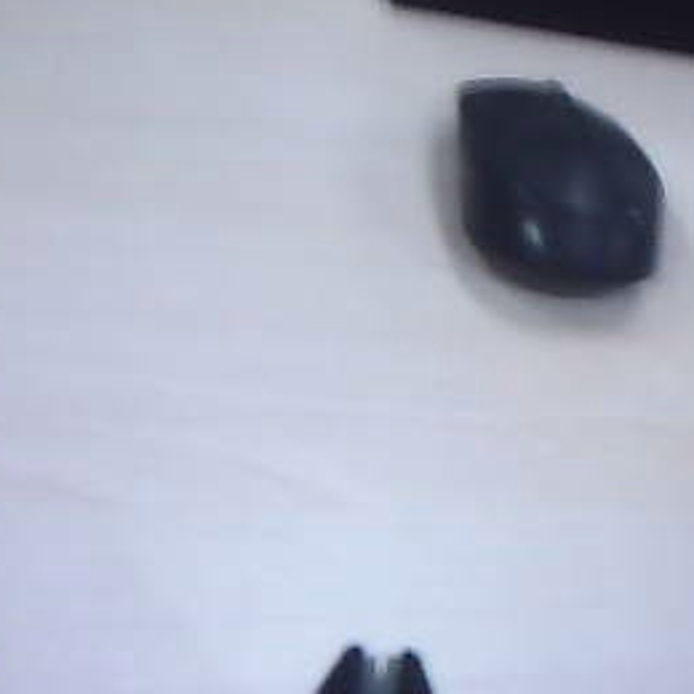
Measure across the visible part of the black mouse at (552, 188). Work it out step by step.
Real size ≈ 6.1 cm
Endpoints: (457, 188), (663, 188)
Apparent size = 663 - 457 = 206 px
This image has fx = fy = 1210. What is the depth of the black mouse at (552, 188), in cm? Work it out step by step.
Depth = focal length × real size / apparent size = 1210 × 6.1 / 206 = 35.8 cm
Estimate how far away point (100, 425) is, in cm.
26.7
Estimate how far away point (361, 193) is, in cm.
36.1
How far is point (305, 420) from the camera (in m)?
0.286
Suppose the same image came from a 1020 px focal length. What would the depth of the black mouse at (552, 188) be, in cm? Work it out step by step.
Depth = focal length × real size / apparent size = 1020 × 6.1 / 206 = 30.2 cm
